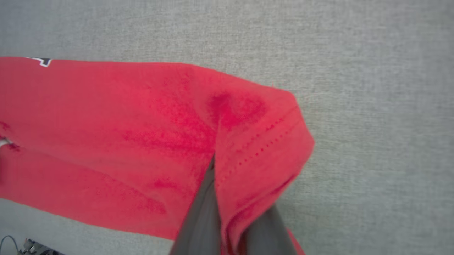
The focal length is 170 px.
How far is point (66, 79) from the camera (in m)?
0.153
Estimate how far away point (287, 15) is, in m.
0.119
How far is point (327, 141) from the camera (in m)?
0.110
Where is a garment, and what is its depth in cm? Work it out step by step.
Location: (117, 128)
Edge pixels: (133, 231), (163, 63)
Size in the image = sqrt((163 - 133)^2 + (231 - 63)^2) = 171 px
True size ≈ 14.0 cm
Depth = focal length * true size / size in the image = 170 * 14.0 / 171 = 13.9 cm
